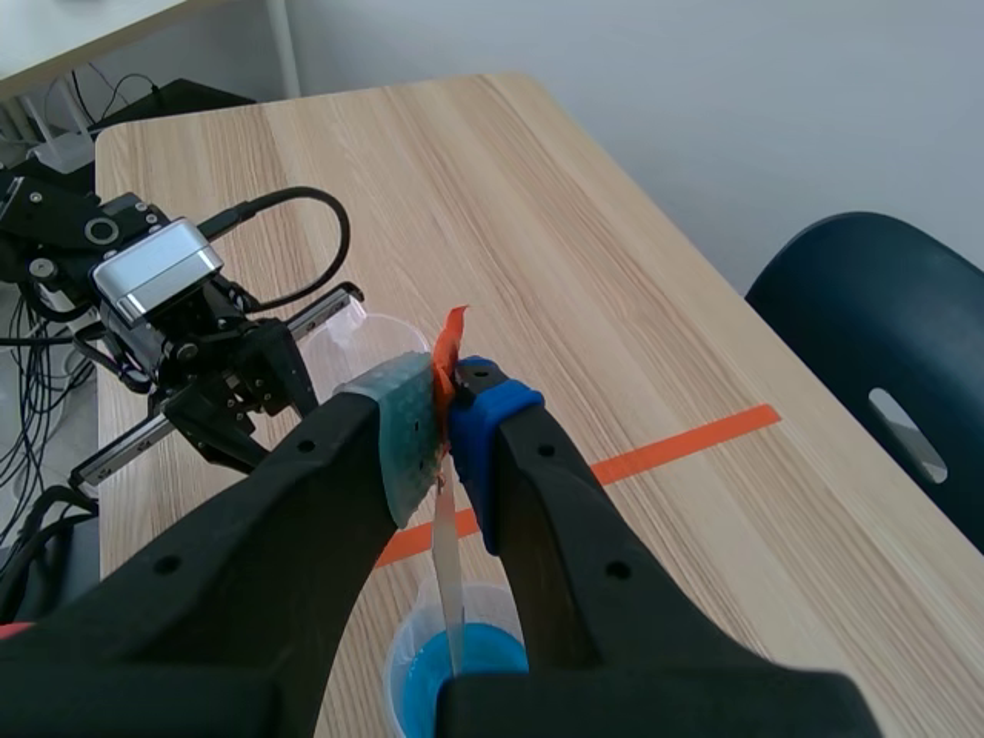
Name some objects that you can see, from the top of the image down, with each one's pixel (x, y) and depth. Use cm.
1. dark blue chair: [867, 302], 59.3 cm
2. clear plastic cup: [352, 342], 46.5 cm
3. orange tape strip: [412, 541], 43.2 cm
4. clear plastic cup: [485, 603], 40.6 cm
5. blue liquid: [488, 649], 35.9 cm

